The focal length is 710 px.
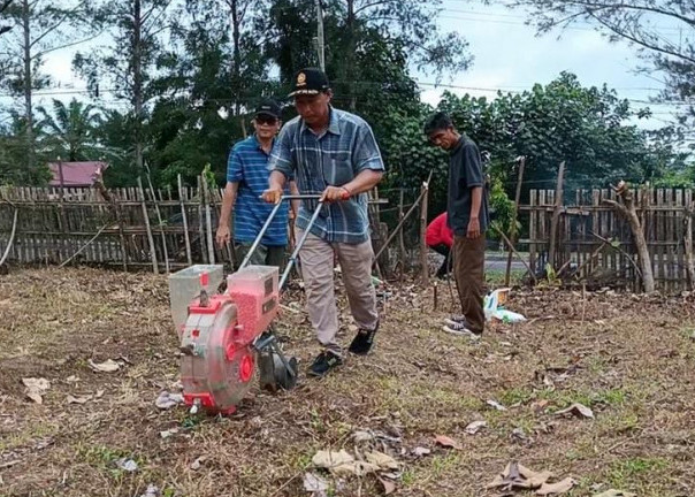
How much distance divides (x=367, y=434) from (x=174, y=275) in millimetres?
1241

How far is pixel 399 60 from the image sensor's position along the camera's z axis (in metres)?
16.0

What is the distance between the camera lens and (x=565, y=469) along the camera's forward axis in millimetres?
2741

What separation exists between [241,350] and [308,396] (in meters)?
0.57

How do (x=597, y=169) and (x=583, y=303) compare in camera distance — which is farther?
(x=597, y=169)

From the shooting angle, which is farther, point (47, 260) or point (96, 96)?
point (96, 96)

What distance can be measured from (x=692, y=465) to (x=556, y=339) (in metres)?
2.93

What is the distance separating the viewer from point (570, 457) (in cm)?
286

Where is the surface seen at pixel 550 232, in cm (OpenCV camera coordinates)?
(247, -19, 862)

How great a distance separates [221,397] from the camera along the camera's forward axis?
9.57ft

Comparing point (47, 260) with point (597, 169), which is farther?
point (597, 169)

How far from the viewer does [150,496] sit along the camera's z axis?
2446 millimetres

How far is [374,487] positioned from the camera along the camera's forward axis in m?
2.61

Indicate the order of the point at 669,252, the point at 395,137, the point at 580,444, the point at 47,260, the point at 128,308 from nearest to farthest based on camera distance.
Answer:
the point at 580,444, the point at 128,308, the point at 669,252, the point at 47,260, the point at 395,137

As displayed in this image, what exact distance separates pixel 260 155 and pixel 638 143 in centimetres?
1435

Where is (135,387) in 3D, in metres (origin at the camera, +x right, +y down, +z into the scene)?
(-1.22, 0.79, 4.03)

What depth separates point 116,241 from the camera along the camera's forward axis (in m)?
9.97

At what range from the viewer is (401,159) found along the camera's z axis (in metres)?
14.7

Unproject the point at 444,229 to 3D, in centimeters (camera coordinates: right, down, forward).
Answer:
(106, -21, 772)

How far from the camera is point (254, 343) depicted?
10.4 feet

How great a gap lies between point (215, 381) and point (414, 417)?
1.07 m

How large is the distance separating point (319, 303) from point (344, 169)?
2.40ft

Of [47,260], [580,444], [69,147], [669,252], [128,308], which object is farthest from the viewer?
[69,147]
